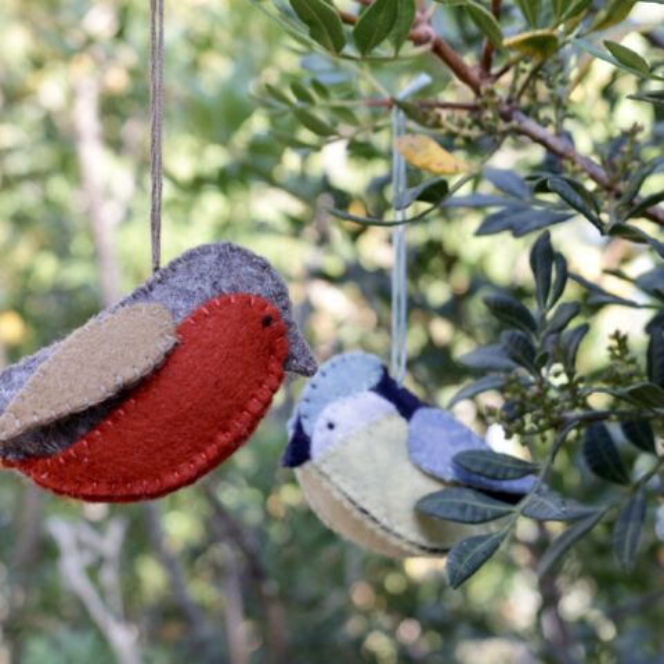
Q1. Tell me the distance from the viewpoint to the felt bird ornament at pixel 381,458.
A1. 657 mm

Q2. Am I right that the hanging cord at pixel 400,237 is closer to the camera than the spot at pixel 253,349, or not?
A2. nope

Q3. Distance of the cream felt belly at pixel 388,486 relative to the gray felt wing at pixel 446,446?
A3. 27 mm

